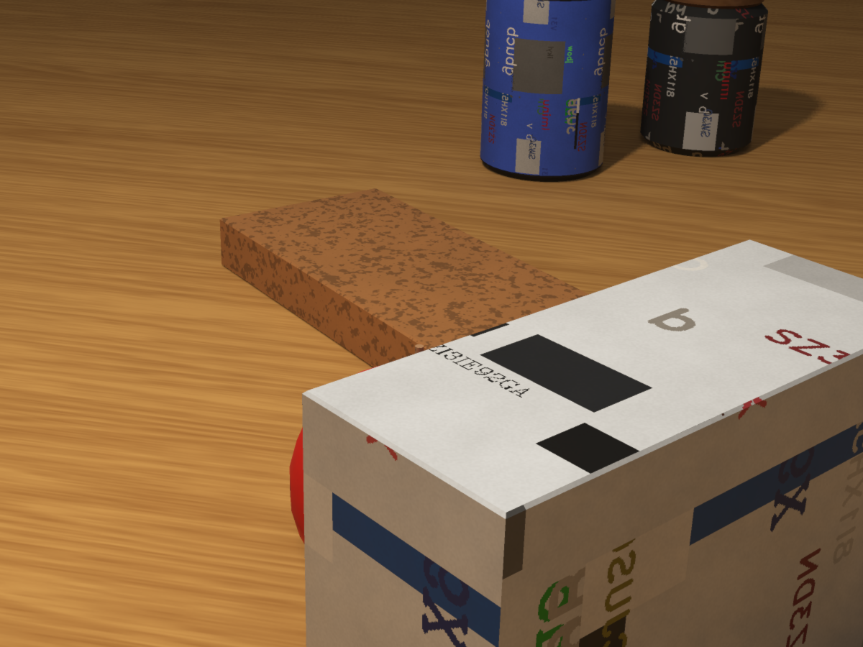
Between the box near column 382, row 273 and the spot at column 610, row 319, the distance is 0.250 meters.
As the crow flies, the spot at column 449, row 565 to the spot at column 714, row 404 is 0.072 meters.
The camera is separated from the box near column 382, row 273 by 0.580 meters.
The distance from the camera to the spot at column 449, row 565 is 0.272 meters.
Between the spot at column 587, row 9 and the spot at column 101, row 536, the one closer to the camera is the spot at column 101, row 536.
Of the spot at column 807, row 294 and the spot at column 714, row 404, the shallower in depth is the spot at column 714, row 404.
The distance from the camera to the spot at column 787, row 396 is 0.309 meters.
